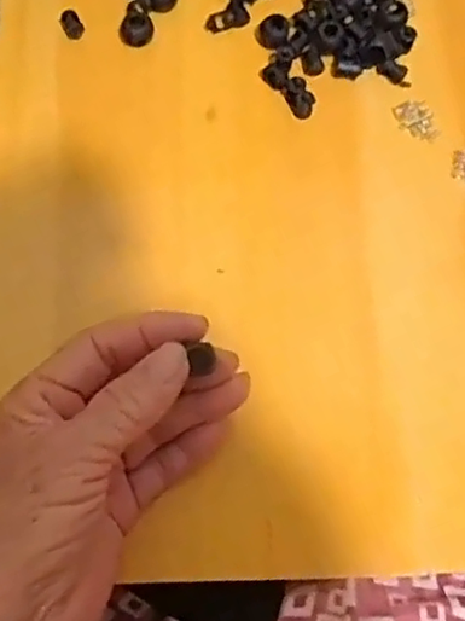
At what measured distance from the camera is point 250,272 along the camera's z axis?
369mm

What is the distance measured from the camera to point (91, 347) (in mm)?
299

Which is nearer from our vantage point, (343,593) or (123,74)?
(343,593)

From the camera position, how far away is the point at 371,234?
38.3cm

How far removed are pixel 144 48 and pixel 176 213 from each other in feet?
0.33

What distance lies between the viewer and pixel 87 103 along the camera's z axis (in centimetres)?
40.1

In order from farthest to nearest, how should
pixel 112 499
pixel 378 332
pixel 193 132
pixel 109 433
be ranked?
pixel 193 132, pixel 378 332, pixel 112 499, pixel 109 433

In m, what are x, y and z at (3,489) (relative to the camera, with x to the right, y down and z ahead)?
(-0.078, 0.061, 0.250)

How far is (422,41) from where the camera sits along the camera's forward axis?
0.43 meters

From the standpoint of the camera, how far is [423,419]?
34.2 centimetres

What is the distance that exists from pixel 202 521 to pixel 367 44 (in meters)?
0.26

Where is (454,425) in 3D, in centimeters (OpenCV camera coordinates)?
(9.9, 5.2, 34.3)

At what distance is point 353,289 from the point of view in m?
0.37

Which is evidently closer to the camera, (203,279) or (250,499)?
(250,499)

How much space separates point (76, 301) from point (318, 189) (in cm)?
13.6

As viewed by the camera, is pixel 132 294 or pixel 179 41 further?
pixel 179 41

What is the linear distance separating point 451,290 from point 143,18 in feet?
0.72

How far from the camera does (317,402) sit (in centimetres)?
34.1

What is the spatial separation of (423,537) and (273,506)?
6.5cm

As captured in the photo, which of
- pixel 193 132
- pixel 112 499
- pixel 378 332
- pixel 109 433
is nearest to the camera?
pixel 109 433

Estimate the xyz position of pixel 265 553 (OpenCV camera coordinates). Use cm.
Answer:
(1.4, 10.5, 32.2)

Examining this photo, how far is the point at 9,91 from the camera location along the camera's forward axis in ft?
1.31

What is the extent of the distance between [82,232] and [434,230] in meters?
0.18
